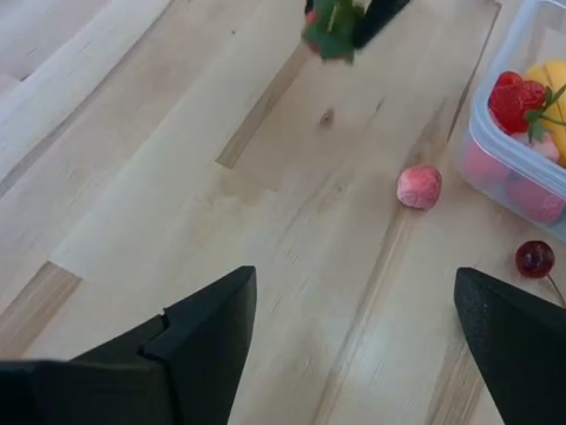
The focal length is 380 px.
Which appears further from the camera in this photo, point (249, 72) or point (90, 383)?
point (249, 72)

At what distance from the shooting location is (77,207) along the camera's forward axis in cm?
23.2

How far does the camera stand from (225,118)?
26.0 cm

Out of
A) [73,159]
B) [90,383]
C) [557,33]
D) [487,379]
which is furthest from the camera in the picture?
[557,33]

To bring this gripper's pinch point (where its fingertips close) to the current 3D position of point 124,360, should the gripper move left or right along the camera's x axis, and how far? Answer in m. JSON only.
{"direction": "left", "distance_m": 0.045}

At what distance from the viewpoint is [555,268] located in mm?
233

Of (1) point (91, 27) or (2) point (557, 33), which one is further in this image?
(2) point (557, 33)

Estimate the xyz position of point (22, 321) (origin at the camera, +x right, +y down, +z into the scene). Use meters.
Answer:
(-0.132, 0.056, 0.207)

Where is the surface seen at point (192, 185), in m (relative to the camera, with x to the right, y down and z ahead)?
(-0.054, -0.016, 0.240)

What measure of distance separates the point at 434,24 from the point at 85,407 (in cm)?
35.3

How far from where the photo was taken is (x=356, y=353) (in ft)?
0.68

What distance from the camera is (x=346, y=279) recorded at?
224mm

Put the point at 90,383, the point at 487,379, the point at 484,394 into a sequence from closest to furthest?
the point at 90,383 → the point at 487,379 → the point at 484,394

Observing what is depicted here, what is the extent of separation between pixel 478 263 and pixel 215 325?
20.7 cm

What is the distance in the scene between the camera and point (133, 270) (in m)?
0.22

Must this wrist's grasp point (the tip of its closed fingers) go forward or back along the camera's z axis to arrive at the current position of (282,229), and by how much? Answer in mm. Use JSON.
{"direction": "forward", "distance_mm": 126}

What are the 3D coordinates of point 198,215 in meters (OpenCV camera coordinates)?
(-0.049, 0.002, 0.234)

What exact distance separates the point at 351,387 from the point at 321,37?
192mm

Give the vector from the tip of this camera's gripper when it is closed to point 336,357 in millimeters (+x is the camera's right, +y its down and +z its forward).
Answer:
(8, 59, 100)

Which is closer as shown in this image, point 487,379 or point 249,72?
point 487,379

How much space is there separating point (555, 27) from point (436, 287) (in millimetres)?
279

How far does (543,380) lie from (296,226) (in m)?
0.17

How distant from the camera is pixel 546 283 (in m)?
0.23

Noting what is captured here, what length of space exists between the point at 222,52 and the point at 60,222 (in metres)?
0.15

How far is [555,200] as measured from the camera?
0.682 ft

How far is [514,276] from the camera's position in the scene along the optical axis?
0.23 meters

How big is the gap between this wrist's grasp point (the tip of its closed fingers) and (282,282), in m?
0.12
